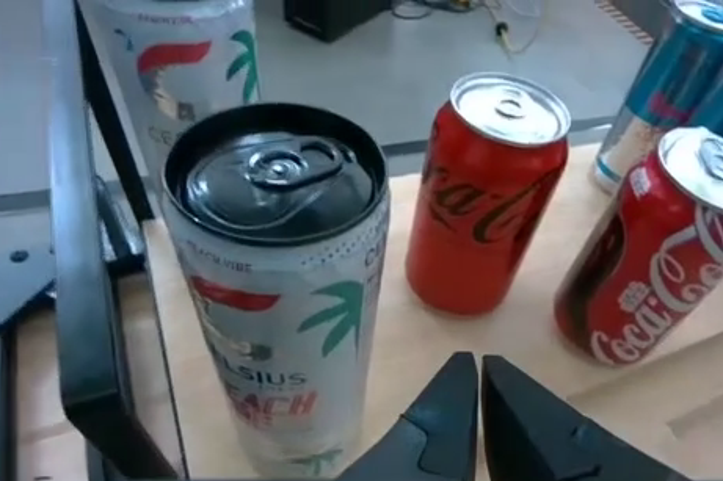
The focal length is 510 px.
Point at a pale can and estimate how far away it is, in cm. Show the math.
Position in the image: (179, 44)
Opposite edges: (120, 88), (254, 35)
Span in the image = √((254 - 120)² + (88 - 35)²) = 144 px
True span ≈ 5.6 cm
Depth = focal length × true span / span in the image = 510 × 5.6 / 144 = 19.8 cm
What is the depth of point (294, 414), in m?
0.17
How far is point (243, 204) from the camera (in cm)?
11.6
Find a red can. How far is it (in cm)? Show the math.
Position in the image: (676, 232)
Opposite edges: (615, 205), (706, 292)
Span in the image = √((706 - 615)² + (292 - 205)²) = 126 px
True span ≈ 5.7 cm
Depth = focal length × true span / span in the image = 510 × 5.7 / 126 = 23.1 cm
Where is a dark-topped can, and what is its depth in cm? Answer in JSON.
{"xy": [276, 201], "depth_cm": 11.9}
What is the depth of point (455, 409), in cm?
7.7
